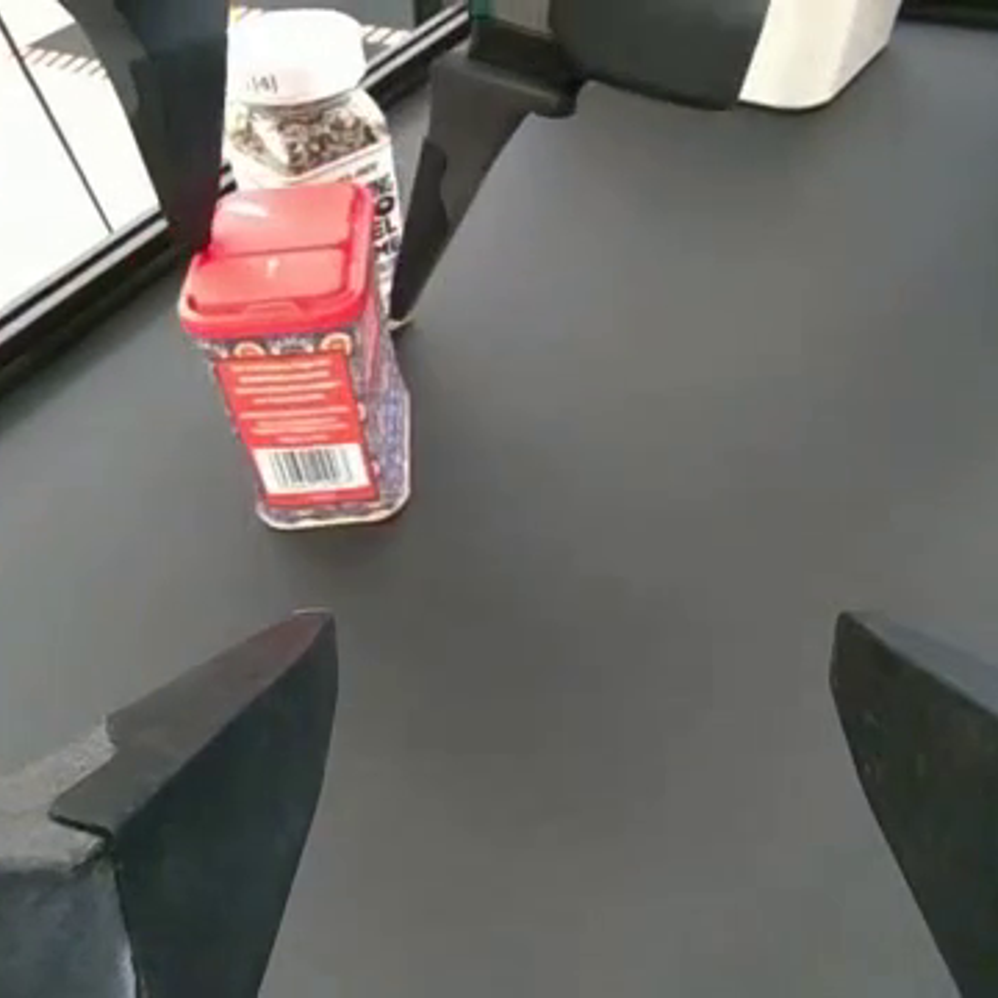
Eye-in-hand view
**Would the white-lidded jar @ (x=309, y=137) have a smaller row number than the red-lidded jar @ (x=284, y=322) in an image array where row 0 is the top?**
Yes

**Does the round white lid lie within pixel columns width / 2 to width?**
No

**From the camera's view, which side of the gripper is the white-lidded jar @ (x=309, y=137) not on, right or left?**
Right

**Moving sideways, through which edge could the white-lidded jar @ (x=309, y=137) leave the frame only after the longer trip: right or left?**
Right

